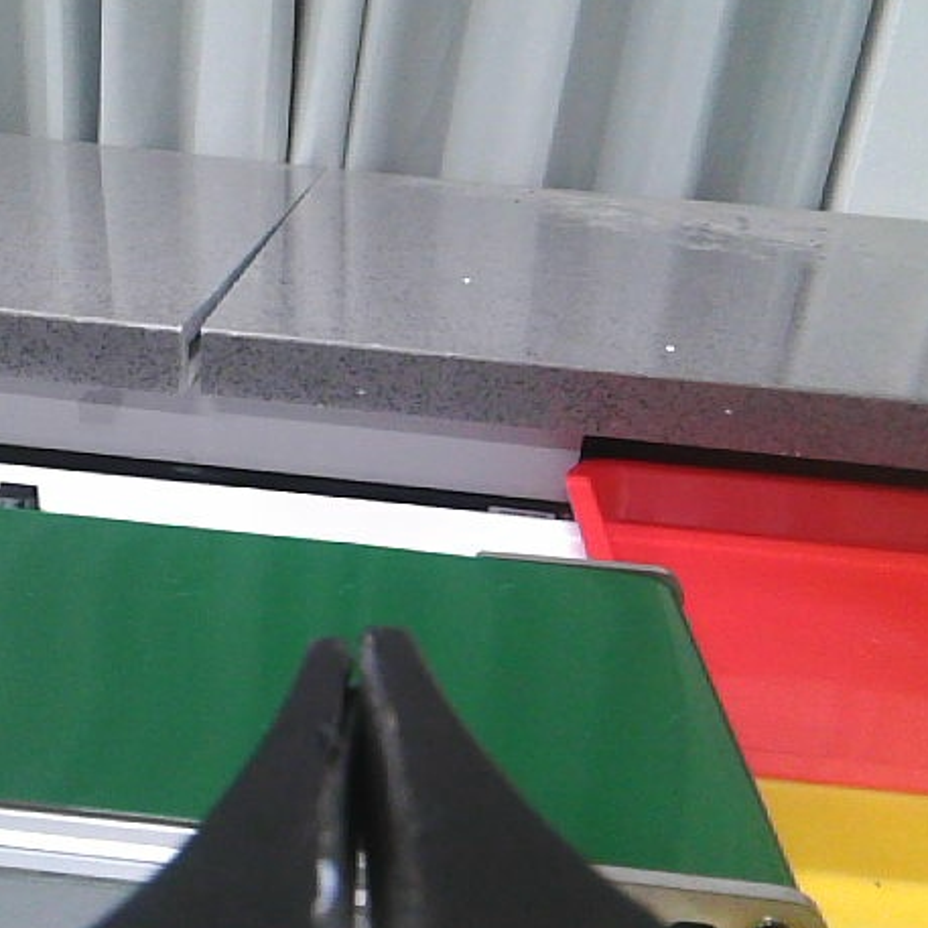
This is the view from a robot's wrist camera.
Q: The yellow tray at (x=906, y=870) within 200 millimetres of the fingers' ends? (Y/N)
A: N
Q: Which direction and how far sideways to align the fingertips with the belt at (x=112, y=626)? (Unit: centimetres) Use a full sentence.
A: For the fingers to line up with the belt at (x=112, y=626), the hand should shift 8.2 centimetres to the left.
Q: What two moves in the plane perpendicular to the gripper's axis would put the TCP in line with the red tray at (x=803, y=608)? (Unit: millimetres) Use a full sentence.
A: The in-plane displacement from the gripper axis to the red tray at (x=803, y=608) amounts to 220 millimetres to the right and 183 millimetres down.
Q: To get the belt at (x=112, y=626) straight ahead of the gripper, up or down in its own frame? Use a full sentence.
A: In the gripper's own frame, pointing straight at the belt at (x=112, y=626) requires the gripper to move down.
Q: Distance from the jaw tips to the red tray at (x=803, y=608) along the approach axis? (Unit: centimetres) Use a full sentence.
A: The fingertips would come level with the red tray at (x=803, y=608) after a forward move of 34.3 centimetres.
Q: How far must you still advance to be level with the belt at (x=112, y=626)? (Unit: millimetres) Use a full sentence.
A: Depth-wise, along the approach, the belt at (x=112, y=626) lies in front of the fingers by 190 millimetres.
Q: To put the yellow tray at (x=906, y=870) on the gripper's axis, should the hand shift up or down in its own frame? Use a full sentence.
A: In the gripper frame, the vertical direction toward the yellow tray at (x=906, y=870) is down.
